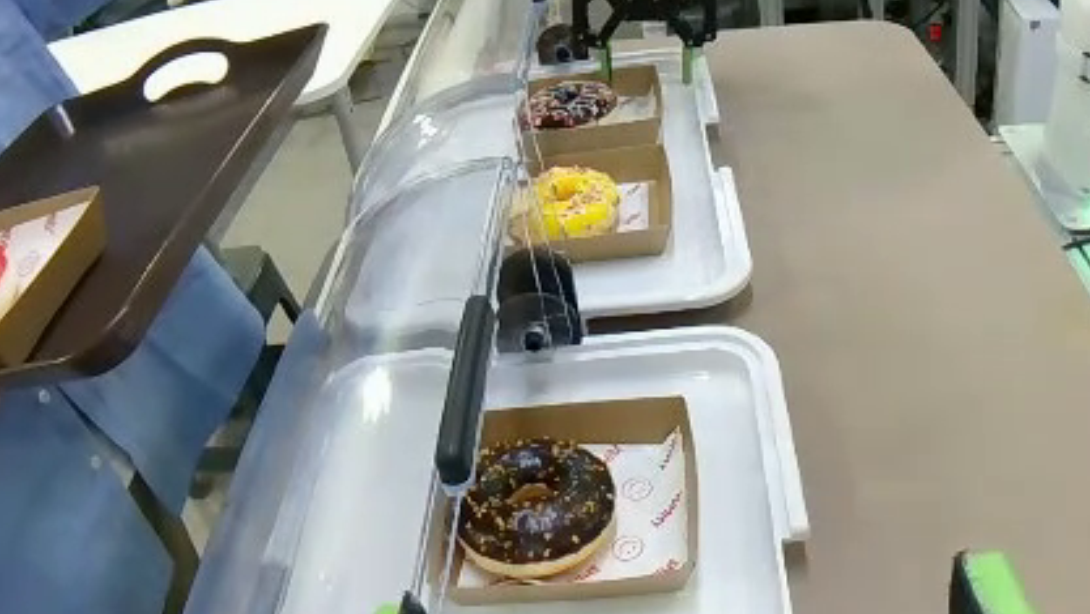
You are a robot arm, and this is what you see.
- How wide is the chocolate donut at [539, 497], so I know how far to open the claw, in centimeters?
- I'd say 8.2 cm.
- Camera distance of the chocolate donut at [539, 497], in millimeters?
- I'd estimate 519 mm.
